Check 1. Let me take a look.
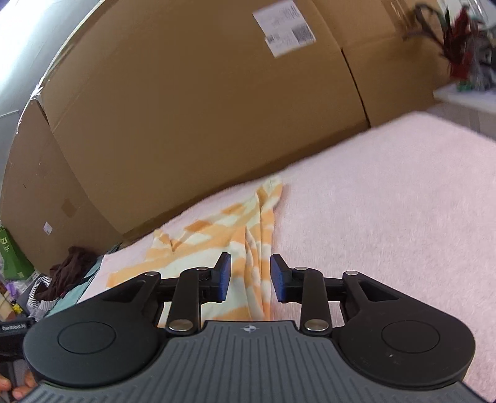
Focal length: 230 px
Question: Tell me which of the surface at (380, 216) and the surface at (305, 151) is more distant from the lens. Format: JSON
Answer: {"estimate": "surface at (305, 151)"}

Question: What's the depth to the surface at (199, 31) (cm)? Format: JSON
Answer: {"estimate_cm": 29.0}

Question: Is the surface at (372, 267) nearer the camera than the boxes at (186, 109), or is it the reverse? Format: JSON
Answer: {"estimate": "surface at (372, 267)"}

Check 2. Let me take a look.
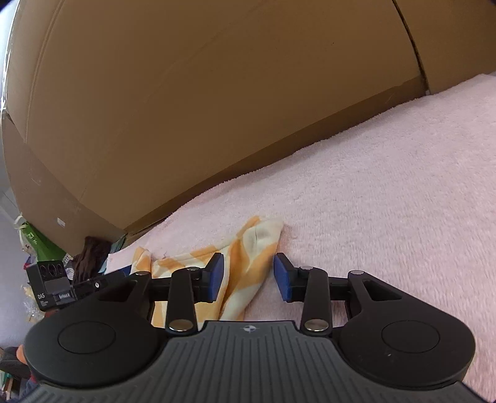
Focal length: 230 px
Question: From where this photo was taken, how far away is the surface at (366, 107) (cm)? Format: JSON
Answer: {"estimate_cm": 21.3}

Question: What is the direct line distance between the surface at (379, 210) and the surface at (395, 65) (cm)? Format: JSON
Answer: {"estimate_cm": 15.7}

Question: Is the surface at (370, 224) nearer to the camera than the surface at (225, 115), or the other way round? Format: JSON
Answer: {"estimate": "surface at (370, 224)"}

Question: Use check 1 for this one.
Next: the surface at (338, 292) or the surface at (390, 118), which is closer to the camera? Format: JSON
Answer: {"estimate": "surface at (338, 292)"}

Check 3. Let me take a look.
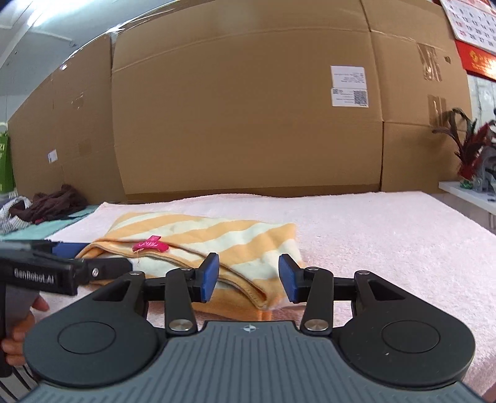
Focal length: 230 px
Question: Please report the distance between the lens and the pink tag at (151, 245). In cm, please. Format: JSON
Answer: {"estimate_cm": 16.6}

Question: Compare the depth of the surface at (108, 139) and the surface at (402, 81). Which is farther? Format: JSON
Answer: {"estimate": "surface at (108, 139)"}

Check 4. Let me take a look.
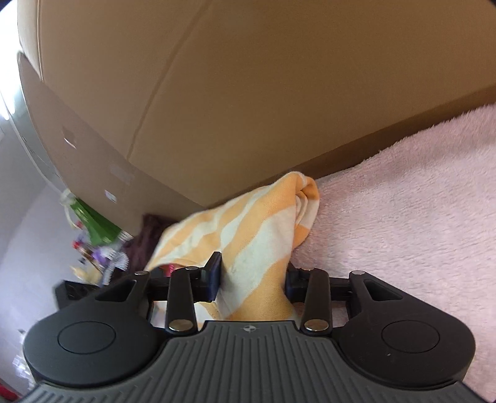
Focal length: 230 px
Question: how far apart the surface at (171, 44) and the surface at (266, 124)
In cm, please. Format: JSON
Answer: {"estimate_cm": 10.3}

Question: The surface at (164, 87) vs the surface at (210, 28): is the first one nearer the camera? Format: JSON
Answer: {"estimate": false}

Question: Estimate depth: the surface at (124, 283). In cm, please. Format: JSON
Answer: {"estimate_cm": 7.5}

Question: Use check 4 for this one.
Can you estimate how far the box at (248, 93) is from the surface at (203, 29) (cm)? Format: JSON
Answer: {"estimate_cm": 6.1}

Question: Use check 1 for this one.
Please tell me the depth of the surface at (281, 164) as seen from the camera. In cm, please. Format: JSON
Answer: {"estimate_cm": 42.6}

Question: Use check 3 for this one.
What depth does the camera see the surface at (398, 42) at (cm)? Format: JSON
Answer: {"estimate_cm": 33.7}

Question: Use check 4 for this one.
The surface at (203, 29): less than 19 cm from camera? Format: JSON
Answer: {"estimate": true}

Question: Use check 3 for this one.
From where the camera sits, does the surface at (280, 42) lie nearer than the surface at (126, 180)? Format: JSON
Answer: {"estimate": true}

